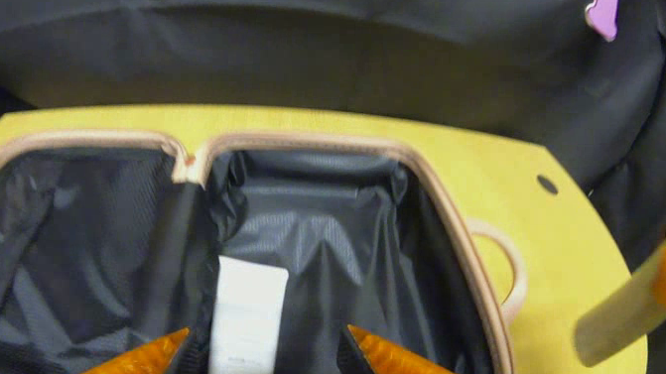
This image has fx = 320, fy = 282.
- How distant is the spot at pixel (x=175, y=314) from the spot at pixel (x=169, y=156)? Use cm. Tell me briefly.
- Just about 16.2 cm.
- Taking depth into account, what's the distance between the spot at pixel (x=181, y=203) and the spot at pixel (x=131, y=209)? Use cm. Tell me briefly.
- About 4.9 cm apart.
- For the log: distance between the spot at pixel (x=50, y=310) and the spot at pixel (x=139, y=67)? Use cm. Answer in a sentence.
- They're about 35.1 cm apart.
